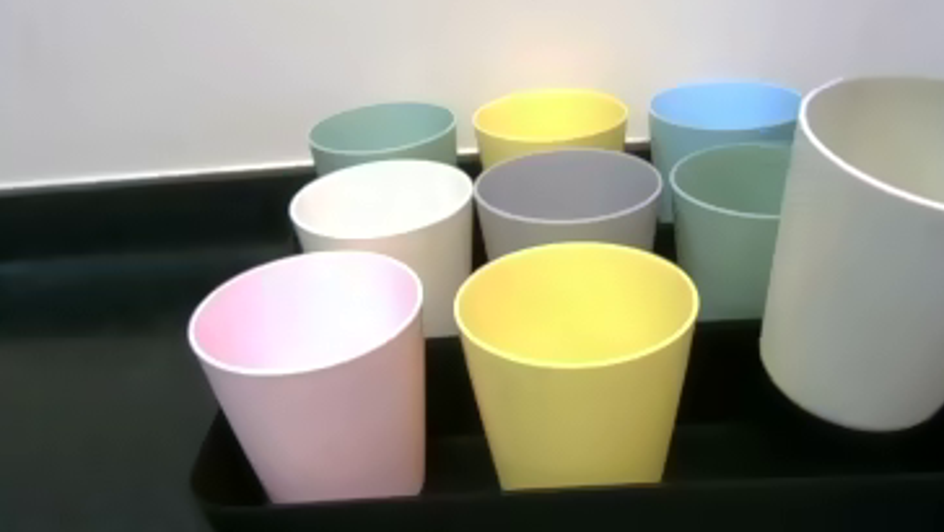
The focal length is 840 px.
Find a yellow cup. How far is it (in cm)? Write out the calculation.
Pixel: (571, 310)
Edges: (572, 242), (585, 483)
Apparent size = √((585 - 572)² + (483 - 242)²) = 241 px
Real size ≈ 8.5 cm
Depth = focal length · real size / apparent size = 840 · 8.5 / 241 = 29.6 cm
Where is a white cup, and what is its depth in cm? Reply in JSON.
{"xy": [916, 255], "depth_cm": 20.6}
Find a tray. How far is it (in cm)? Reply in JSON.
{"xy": [789, 489], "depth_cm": 25.7}
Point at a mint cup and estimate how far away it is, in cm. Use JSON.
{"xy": [727, 177], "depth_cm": 37.7}
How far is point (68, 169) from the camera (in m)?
0.536
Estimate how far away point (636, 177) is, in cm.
36.6
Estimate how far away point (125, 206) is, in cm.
52.8
